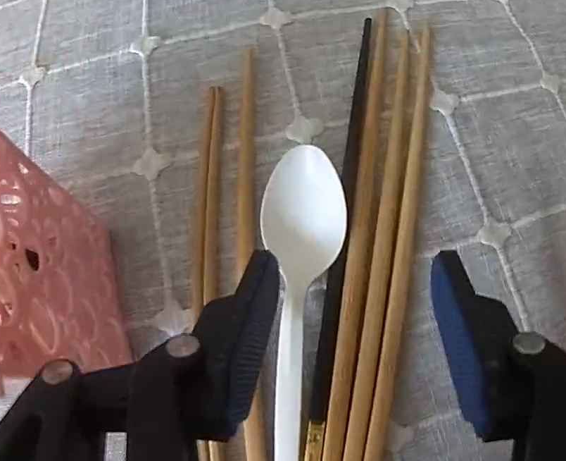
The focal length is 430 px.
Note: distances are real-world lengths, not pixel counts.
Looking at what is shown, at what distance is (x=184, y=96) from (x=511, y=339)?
7.01 inches

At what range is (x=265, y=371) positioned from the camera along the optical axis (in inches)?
6.65

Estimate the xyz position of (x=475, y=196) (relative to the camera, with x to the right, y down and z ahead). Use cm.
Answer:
(8.7, -1.4, 18.4)

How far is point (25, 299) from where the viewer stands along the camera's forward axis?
10.2 cm

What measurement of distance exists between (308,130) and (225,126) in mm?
39

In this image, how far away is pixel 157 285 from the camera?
0.179m

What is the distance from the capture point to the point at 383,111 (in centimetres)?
19.5

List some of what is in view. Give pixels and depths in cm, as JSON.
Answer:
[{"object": "white spoon", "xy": [301, 232], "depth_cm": 17.4}, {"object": "chopsticks", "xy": [384, 251], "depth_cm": 17.4}]

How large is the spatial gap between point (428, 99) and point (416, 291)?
0.094 metres

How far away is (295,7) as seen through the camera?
214 millimetres

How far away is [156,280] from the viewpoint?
17.9 cm

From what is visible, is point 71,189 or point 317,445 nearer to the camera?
point 317,445

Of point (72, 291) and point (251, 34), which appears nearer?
point (72, 291)

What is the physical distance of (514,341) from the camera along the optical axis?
0.075 meters

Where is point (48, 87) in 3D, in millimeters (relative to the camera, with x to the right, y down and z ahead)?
(-131, -71, 203)

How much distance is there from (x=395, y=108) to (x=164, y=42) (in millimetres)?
126

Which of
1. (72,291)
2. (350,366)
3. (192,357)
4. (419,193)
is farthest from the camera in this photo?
(419,193)

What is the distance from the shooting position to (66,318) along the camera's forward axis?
0.125 meters
